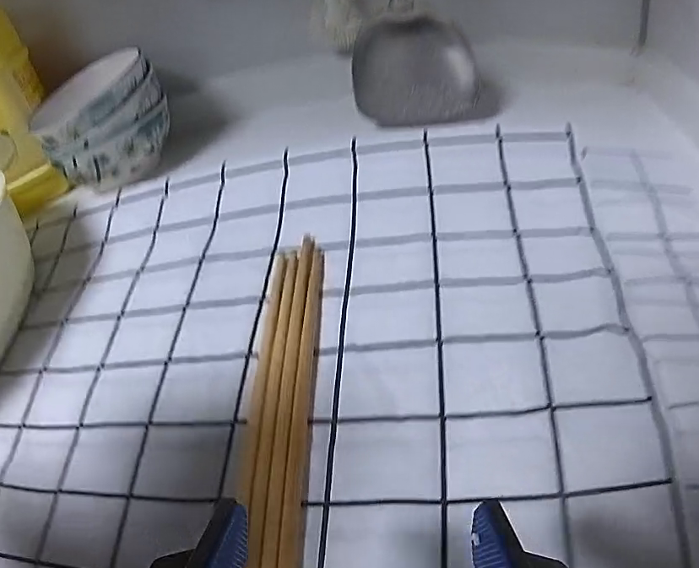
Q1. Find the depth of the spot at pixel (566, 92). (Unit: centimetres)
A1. 42.3

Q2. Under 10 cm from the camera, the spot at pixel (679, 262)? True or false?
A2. False.

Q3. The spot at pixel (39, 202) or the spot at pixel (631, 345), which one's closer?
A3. spot at pixel (631, 345)

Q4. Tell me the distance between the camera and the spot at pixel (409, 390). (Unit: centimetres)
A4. 22.5

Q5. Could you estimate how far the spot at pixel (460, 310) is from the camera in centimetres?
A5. 25.2

